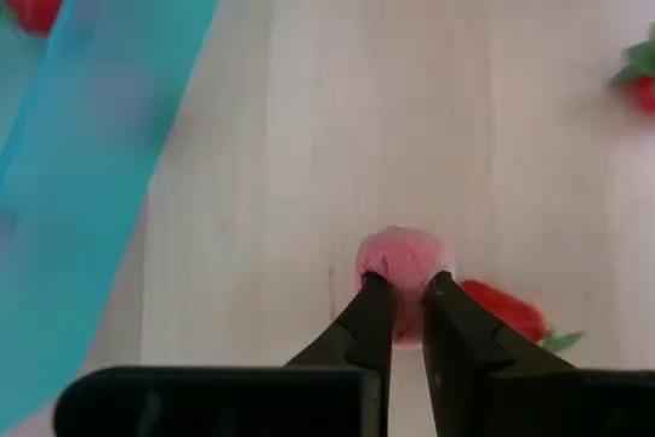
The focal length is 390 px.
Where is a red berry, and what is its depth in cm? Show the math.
Location: (514, 311)
Edge pixels: (467, 280), (545, 332)
Apparent size = √((545 - 467)² + (332 - 280)²) = 94 px
Physical size ≈ 3.3 cm
Depth = focal length · physical size / apparent size = 390 · 3.3 / 94 = 13.7 cm
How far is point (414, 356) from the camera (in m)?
0.155
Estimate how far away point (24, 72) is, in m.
0.163
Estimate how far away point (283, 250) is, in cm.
15.8
